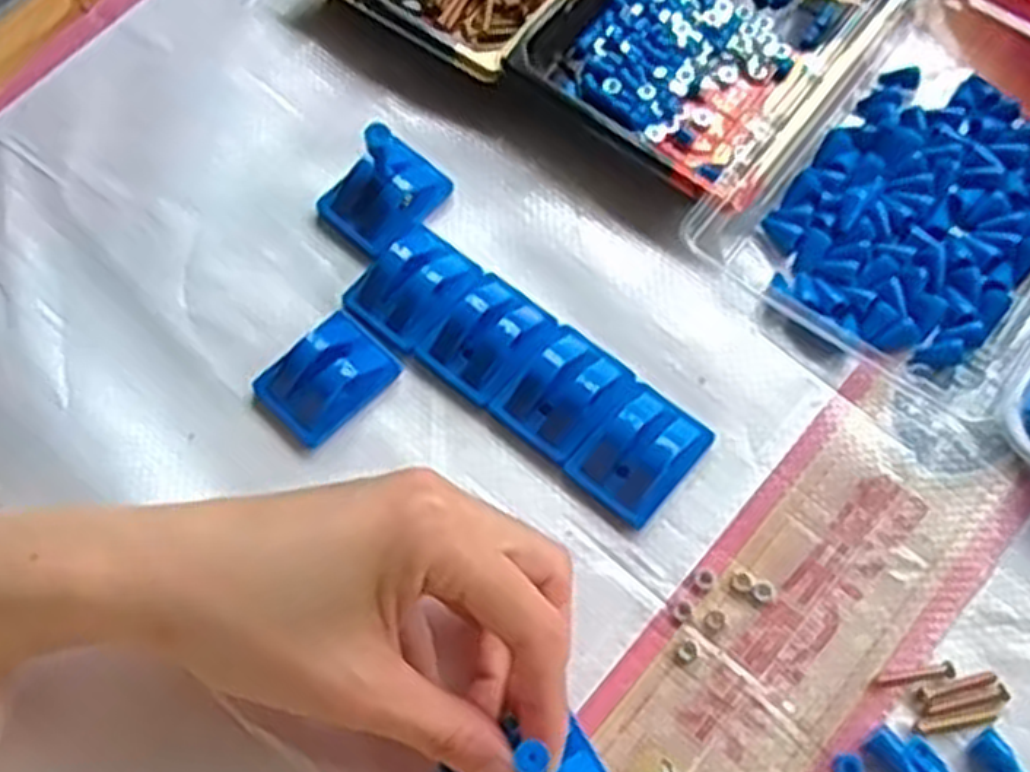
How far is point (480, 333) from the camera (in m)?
0.388
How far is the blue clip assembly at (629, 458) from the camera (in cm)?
37.5
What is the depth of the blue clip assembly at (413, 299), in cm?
40.1
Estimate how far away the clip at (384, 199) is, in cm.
40.6
